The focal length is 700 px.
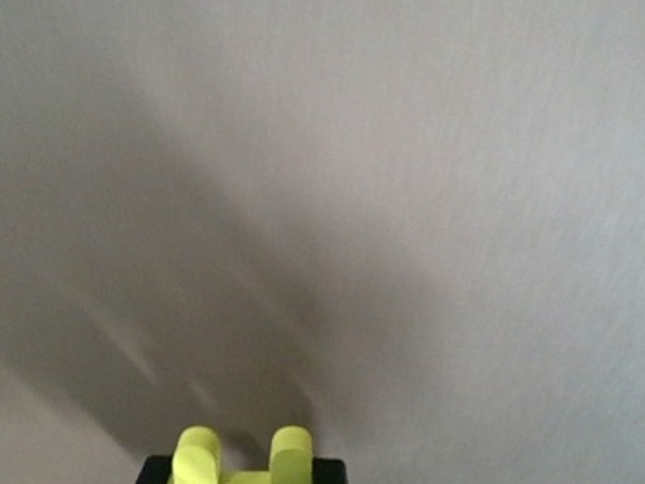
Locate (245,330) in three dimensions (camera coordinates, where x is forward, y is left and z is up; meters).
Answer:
(0.159, 0.018, -0.020)

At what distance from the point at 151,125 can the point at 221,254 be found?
31 millimetres

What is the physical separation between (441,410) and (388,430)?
1.3cm

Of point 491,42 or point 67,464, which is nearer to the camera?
point 491,42

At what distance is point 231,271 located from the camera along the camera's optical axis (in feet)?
0.509

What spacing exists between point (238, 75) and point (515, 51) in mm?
55

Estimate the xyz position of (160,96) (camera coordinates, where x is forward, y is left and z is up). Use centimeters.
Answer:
(14.5, 3.4, 3.0)

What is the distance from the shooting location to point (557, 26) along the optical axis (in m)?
0.136

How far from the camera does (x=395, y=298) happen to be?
0.155 meters

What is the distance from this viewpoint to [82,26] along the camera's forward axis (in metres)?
0.141

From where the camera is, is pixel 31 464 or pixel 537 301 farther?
pixel 31 464

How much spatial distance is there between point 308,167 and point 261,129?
1.3 cm

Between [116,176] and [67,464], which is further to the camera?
[67,464]

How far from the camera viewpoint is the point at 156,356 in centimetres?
16.3

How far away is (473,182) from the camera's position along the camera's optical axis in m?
0.146

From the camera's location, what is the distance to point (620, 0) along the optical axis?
0.441ft

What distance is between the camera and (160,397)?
166 millimetres

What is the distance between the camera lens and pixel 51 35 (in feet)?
0.466

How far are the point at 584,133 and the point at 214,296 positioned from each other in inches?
3.33

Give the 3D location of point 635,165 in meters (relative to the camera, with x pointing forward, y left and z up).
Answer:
(0.143, -0.062, 0.015)
